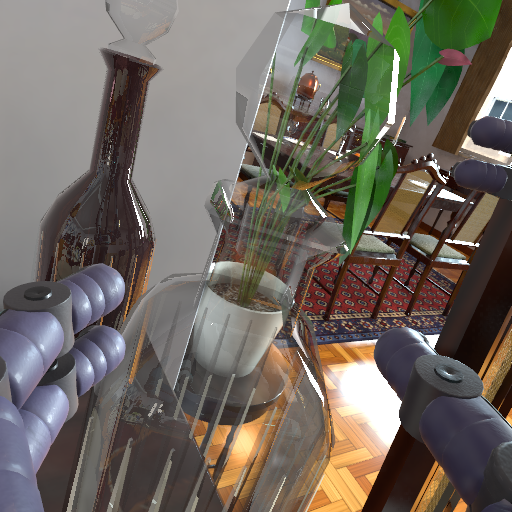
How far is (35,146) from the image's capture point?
0.343 metres

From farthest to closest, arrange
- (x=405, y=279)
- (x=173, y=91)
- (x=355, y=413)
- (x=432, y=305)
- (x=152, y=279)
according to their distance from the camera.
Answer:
(x=405, y=279) → (x=432, y=305) → (x=355, y=413) → (x=152, y=279) → (x=173, y=91)

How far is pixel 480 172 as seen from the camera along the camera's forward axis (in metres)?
0.150

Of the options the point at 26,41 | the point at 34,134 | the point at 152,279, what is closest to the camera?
the point at 26,41

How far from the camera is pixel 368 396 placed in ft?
6.381

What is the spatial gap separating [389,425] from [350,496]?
0.471 m

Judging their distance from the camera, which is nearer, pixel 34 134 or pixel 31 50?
pixel 31 50

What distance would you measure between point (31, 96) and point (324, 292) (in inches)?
101.92

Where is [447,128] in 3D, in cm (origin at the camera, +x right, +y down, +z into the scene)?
(235.7, -156.9, 522.3)

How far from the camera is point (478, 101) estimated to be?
491.6 centimetres

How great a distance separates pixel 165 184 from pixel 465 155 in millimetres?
5540

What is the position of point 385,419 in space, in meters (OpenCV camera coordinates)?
(0.560, 0.707, 1.835)

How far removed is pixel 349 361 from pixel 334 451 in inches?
25.19

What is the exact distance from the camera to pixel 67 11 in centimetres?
31.0

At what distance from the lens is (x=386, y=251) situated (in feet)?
8.248

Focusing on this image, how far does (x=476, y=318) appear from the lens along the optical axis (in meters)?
0.269

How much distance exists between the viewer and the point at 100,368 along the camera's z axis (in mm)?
87

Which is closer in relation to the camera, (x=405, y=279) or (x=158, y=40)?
(x=158, y=40)

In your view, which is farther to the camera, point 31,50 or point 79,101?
point 79,101

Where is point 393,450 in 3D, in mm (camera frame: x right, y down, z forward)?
(104, 148, 322)

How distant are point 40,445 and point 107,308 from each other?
27mm

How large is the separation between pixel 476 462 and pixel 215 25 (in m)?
0.381

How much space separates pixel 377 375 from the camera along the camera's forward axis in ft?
6.967
